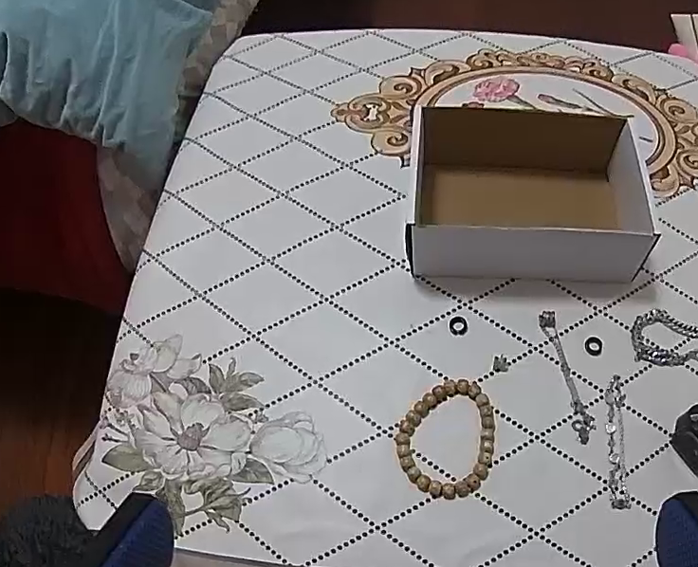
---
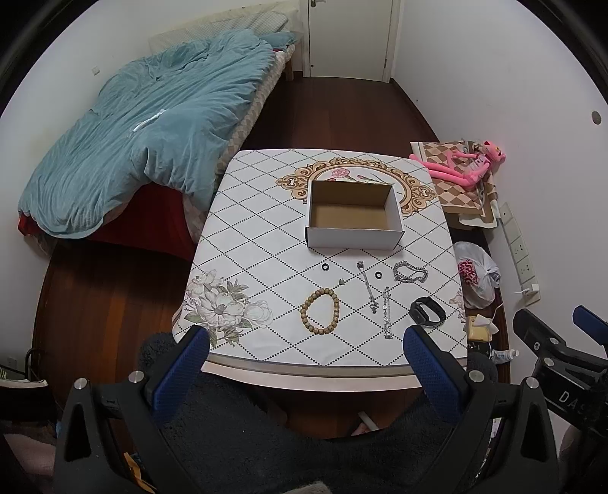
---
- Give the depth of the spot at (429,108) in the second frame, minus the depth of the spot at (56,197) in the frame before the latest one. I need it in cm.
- 65.7 cm.
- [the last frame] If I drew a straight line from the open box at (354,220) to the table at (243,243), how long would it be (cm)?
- Around 24.3 cm.
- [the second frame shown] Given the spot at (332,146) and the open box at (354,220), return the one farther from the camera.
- The spot at (332,146).
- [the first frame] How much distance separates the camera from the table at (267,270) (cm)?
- Around 47.8 cm.
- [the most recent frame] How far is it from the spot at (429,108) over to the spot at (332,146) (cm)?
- Around 86.4 cm.
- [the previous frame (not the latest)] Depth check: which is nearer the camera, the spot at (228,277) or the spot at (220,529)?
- The spot at (220,529).
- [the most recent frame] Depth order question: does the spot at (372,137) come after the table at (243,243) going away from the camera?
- Yes.
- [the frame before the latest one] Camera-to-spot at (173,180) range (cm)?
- Around 54.1 cm.
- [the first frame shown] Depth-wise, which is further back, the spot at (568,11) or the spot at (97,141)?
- The spot at (568,11).
